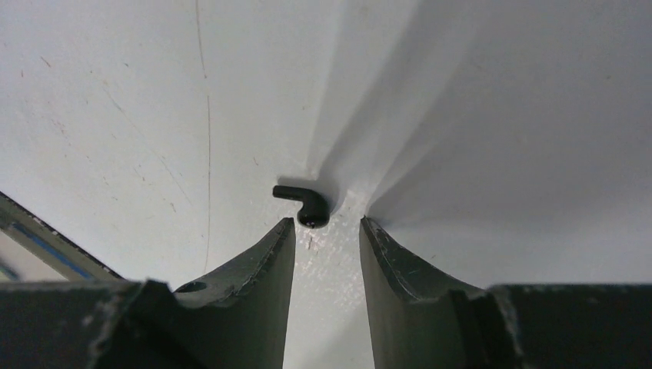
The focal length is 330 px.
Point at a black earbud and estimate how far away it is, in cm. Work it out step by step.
Position in the image: (313, 215)
Edges: (288, 186), (325, 224)
Span in pixels = √((325 - 288)² + (224 - 186)²) = 53 px
Physical span ≈ 2.6 cm
Distance = focal length × physical span / span in pixels = 330 × 2.6 / 53 = 16.2 cm
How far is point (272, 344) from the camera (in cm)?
8.7
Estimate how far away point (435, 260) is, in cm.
14.4
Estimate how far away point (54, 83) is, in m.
0.201
